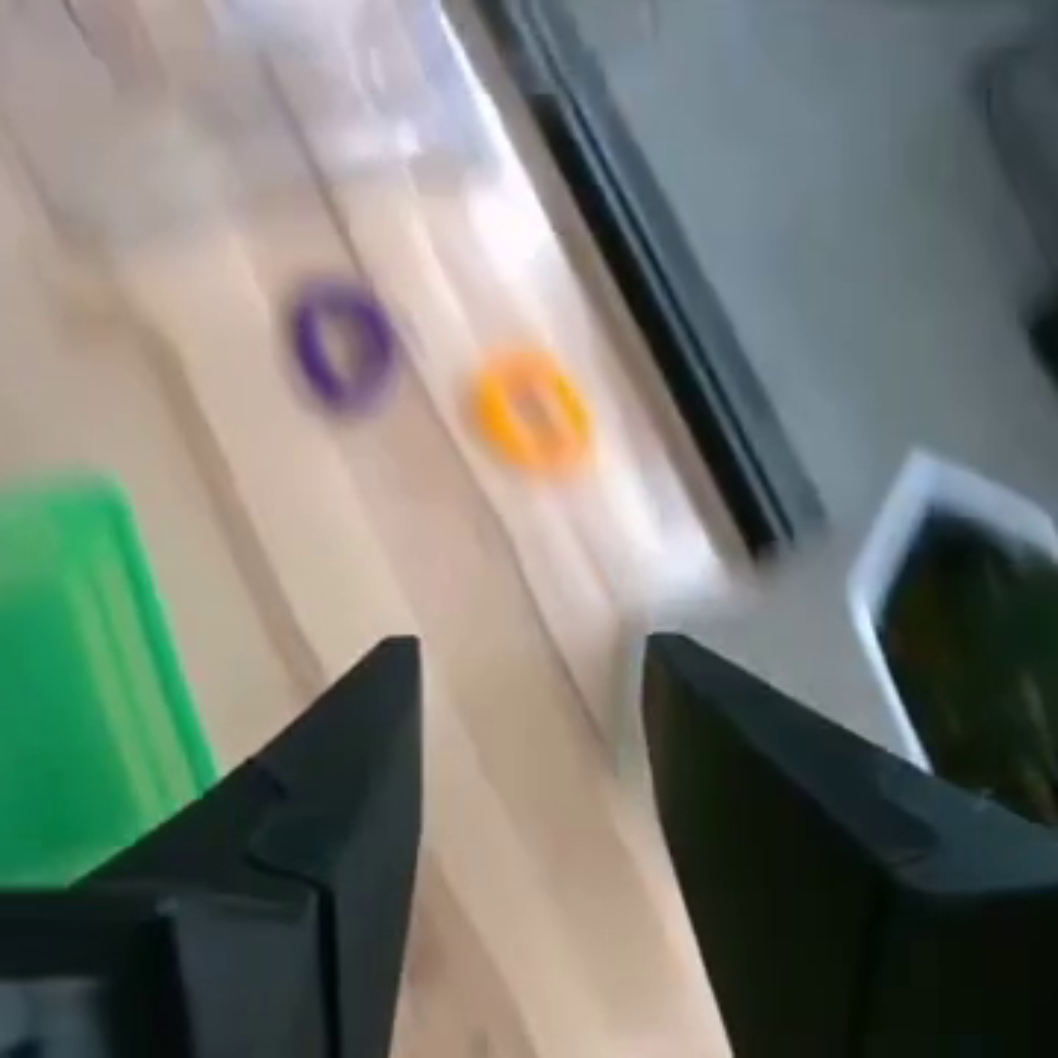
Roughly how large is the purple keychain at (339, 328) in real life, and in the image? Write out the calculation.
Physical size ~ 5.4 cm
Endpoints: (321, 283), (369, 403)
Size in the image = sqrt((369 - 321)**2 + (403 - 283)**2) = 129 px
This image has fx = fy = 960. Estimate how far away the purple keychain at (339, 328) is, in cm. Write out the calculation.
Distance from the camera = focal length * physical size / size in the image = 960 * 5.4 / 129 = 40.2 cm
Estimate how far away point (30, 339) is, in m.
0.333
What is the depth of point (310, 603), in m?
0.352
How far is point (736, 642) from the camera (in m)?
0.342
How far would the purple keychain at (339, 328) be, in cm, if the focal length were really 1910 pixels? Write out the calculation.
Distance from the camera = focal length * physical size / size in the image = 1910 * 5.4 / 129 = 80.0 cm
